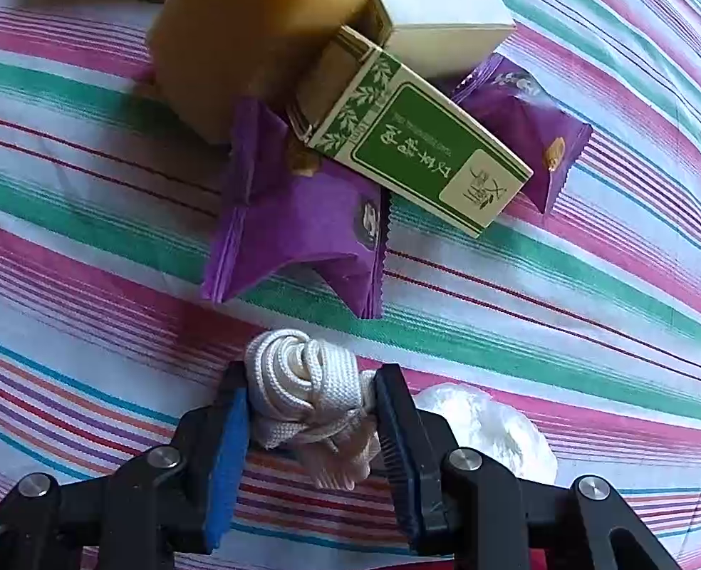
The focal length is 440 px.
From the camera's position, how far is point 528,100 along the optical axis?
0.162 meters

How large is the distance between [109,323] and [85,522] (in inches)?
4.32

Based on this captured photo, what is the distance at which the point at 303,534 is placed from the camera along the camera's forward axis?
168 millimetres

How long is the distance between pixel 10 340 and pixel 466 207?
0.196 m

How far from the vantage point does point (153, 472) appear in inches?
2.97

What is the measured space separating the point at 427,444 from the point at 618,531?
0.148ft

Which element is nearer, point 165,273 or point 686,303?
point 165,273

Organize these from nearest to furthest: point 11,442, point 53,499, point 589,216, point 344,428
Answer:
point 53,499 → point 344,428 → point 11,442 → point 589,216

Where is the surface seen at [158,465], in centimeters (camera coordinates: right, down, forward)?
(-3.8, 3.7, 7.7)

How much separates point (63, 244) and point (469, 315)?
180mm

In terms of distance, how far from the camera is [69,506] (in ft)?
0.215

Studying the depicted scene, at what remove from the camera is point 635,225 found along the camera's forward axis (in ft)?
0.755

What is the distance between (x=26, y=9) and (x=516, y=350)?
0.308 m

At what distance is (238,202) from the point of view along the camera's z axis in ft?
0.418

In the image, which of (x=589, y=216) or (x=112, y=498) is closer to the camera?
(x=112, y=498)

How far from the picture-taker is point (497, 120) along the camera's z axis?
6.47 inches

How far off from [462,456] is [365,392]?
43 mm

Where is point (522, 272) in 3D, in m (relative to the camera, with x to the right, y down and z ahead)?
(0.085, -0.005, 0.205)

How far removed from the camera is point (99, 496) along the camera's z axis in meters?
0.069

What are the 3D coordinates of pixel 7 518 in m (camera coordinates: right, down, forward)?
(-0.063, 0.046, 0.055)

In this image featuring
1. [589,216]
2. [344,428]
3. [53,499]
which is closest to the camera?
[53,499]

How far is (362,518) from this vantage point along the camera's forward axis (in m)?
0.175

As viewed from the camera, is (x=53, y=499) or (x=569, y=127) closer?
(x=53, y=499)
